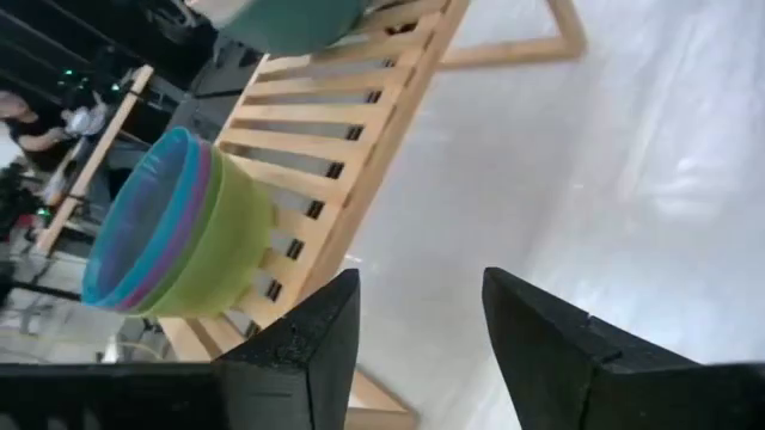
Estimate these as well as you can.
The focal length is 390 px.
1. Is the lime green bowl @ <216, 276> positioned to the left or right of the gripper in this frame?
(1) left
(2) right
(1)
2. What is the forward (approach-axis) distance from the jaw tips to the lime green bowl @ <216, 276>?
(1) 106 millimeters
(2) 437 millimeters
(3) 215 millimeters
(1)
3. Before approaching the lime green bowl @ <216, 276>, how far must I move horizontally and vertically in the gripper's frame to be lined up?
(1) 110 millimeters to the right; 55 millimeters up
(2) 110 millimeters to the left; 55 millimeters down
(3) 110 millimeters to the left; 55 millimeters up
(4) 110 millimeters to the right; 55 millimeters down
(2)
